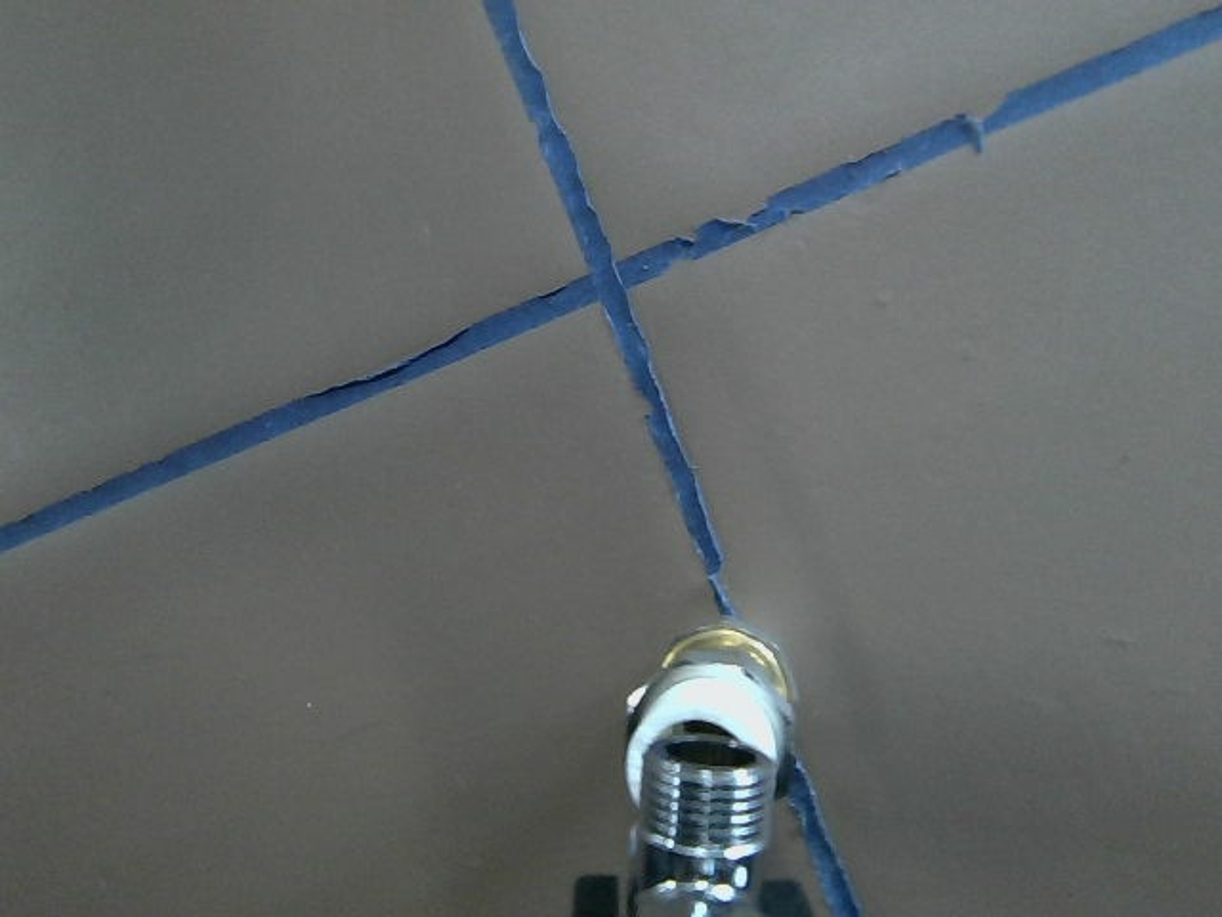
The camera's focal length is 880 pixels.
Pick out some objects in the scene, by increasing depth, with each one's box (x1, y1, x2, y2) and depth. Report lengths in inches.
1. blue tape: [983, 6, 1222, 134]; 10.7 in
2. blue tape: [621, 117, 976, 287]; 11.1 in
3. blue tape: [789, 760, 861, 917]; 11.2 in
4. blue tape: [485, 0, 722, 577]; 12.1 in
5. blue tape: [0, 279, 594, 554]; 12.8 in

